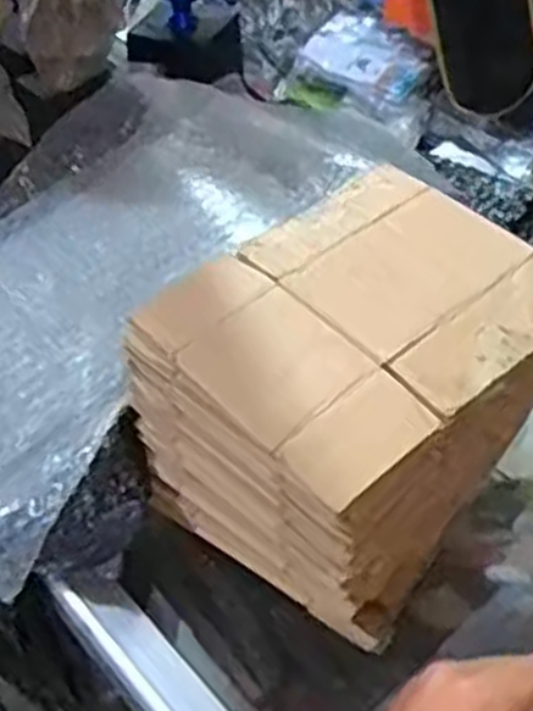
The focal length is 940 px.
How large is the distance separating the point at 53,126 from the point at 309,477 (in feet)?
1.26

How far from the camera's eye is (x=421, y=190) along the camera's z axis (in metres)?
0.57

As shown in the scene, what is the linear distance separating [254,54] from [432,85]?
0.56 m

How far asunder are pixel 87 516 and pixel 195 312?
0.14 meters

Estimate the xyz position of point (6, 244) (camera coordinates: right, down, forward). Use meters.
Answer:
(-0.188, -0.080, 0.664)

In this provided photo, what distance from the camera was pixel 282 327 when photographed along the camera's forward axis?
0.50 meters

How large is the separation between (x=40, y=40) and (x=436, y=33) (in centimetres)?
171.6

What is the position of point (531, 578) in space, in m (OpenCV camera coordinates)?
(0.185, 0.153, 0.700)

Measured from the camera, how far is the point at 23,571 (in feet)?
1.77

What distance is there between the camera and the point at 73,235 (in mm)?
665

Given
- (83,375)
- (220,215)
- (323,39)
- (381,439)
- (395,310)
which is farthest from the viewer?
(323,39)

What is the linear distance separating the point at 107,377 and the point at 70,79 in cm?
25.5

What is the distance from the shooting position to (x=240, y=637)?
0.68 m

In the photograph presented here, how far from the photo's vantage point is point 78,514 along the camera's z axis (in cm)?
55.2

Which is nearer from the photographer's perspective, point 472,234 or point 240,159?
point 472,234

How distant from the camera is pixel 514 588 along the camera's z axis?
2.296ft

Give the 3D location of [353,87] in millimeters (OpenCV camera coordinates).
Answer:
(227, -699, 2380)

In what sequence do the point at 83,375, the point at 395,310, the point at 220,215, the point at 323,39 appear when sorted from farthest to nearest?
the point at 323,39
the point at 220,215
the point at 83,375
the point at 395,310

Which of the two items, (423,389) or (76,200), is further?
(76,200)

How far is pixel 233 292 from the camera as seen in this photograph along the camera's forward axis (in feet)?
1.66

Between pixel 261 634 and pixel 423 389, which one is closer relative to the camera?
pixel 423 389

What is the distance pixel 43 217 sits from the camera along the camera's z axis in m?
0.68

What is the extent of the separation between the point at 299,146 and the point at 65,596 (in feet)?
1.12
